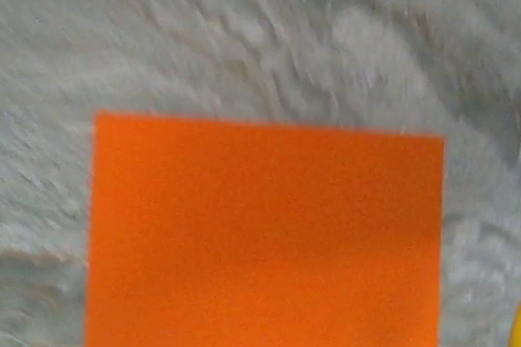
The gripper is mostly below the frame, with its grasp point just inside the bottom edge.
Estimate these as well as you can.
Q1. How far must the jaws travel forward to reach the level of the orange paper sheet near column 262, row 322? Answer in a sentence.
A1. Ignoring sideways offset, the orange paper sheet near column 262, row 322 is ahead of the fingertips along the gripper's pointing direction by 10.9 cm.

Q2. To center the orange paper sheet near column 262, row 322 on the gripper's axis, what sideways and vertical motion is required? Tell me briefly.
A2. Move 0.7 cm right and 10.7 cm down.

